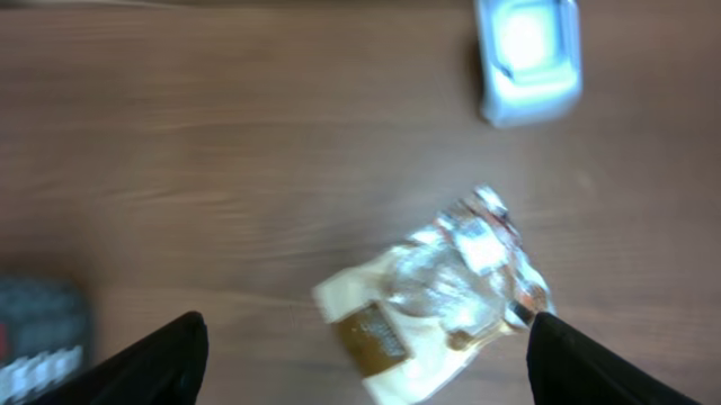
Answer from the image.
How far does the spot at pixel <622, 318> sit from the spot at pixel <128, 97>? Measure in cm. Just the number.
65.5
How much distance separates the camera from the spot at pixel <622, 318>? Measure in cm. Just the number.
39.8
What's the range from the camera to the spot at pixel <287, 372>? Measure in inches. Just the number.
16.2
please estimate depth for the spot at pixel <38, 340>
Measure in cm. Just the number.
33.8
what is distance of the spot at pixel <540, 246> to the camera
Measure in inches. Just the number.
16.3
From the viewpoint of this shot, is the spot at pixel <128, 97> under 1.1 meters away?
yes
